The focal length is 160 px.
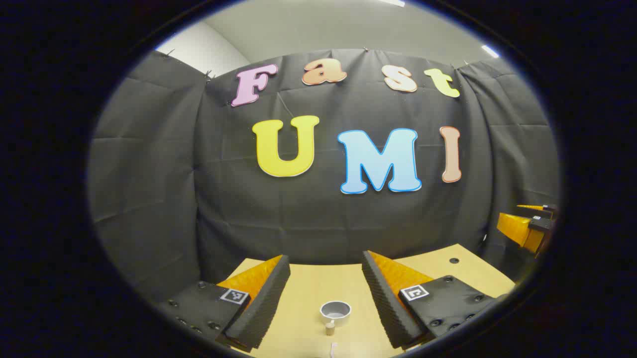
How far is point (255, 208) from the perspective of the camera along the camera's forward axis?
78.6 cm

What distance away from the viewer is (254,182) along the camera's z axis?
793 mm

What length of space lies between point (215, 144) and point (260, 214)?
565 millimetres

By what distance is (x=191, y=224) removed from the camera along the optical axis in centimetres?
74.2

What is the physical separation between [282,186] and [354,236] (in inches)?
18.30

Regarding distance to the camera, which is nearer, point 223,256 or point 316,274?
point 316,274

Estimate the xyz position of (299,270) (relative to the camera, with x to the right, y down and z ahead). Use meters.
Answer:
(-0.091, 0.482, 0.652)

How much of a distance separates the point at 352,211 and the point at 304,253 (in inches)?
14.19

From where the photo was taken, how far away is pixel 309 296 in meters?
0.47

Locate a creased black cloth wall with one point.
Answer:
(164, 174)

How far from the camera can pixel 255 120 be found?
80.5 centimetres

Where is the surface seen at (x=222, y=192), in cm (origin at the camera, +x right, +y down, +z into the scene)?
(-55.2, 6.8, 79.4)

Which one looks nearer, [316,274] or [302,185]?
[316,274]

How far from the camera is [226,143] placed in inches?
31.89

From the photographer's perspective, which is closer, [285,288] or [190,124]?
[285,288]

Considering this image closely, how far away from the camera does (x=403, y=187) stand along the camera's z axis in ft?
2.26

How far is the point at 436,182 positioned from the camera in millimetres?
671

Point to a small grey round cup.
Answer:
(334, 312)

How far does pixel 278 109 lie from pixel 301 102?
136mm
